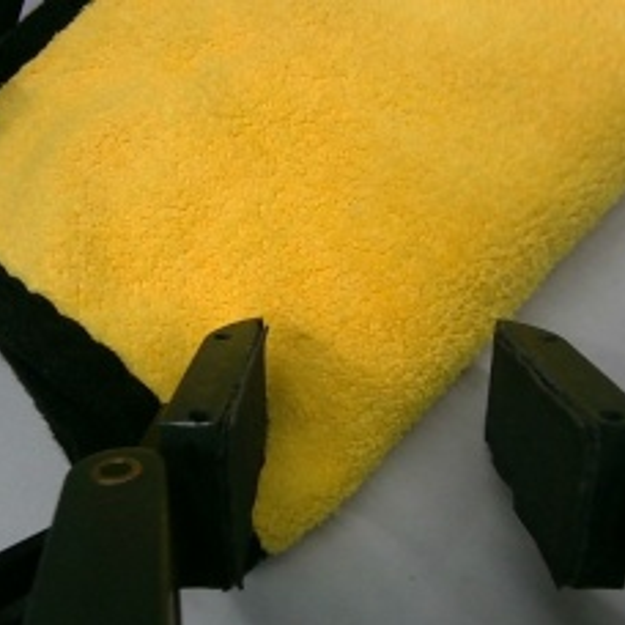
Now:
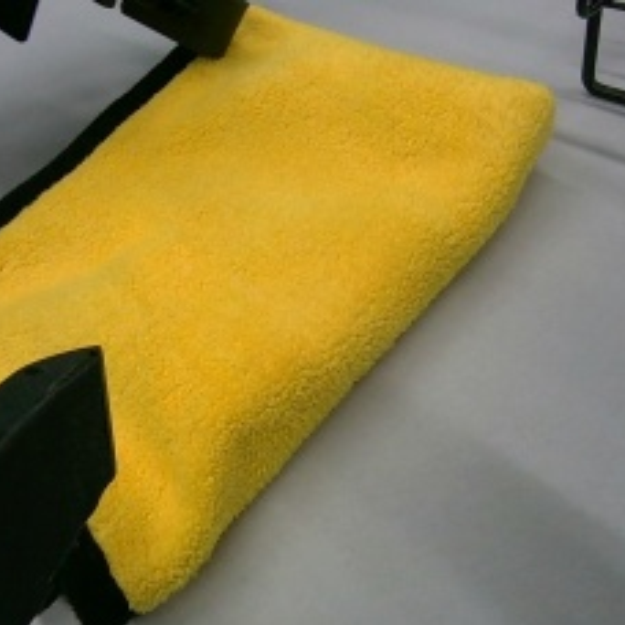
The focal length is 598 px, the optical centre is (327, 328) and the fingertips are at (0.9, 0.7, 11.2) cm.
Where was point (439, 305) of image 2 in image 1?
out of view
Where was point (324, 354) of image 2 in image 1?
[517, 228]
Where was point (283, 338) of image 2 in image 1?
[459, 207]
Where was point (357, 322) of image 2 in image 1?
[563, 184]
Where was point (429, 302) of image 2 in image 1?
out of view
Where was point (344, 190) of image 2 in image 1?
[531, 3]
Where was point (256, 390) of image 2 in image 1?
[423, 279]
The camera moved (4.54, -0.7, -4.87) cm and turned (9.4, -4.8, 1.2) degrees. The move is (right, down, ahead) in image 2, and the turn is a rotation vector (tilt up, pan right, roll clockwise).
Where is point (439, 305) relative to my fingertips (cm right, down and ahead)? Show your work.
Match in image 1: out of view, so can't triangulate
Depth ~ 17.5 cm
Right of the camera = (x - centre x) * depth / focal length = (439 - 327) * 17.5 / 598 = 3.3 cm
Down from the camera = (y - centre y) * depth / focal length = (305 - 328) * 17.5 / 598 = -0.7 cm
From the fingertips = (right, down, depth) - fingertips = (3.3, -0.7, 17.5) - (0.9, 0.7, 11.2) = (2.4, -1.4, 6.3) cm
Would the fingertips close on that exact spot? no
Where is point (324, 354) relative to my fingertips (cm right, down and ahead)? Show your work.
Match in image 1: (517, 228)
Lens distortion: small
With the camera's turn undone = (517, 228) rotated by (-9.4, 4.8, -1.2) degrees = (569, 321)
Parallax in x = 569 - 324 = 245 px
Pixels from centre = 569 - 327 = 242 px
Depth = (focal length * move right - pixels from centre * move ahead) / parallax = (598 * 4.54 - 242 * (-4.87)) / 245 = (2714.92 - (-1178.54)) / 245 = 3893.46 / 245 = 15.9 cm
Right of the camera = (x - centre x) * depth / focal length = (324 - 327) * 15.9 / 598 = -0.1 cm
Down from the camera = (y - centre y) * depth / focal length = (354 - 328) * 15.9 / 598 = 0.7 cm
From the fingertips = (right, down, depth) - fingertips = (-0.1, 0.7, 15.9) - (0.9, 0.7, 11.2) = (-1.0, 0.0, 4.7) cm
Would the fingertips close on that exact spot? no
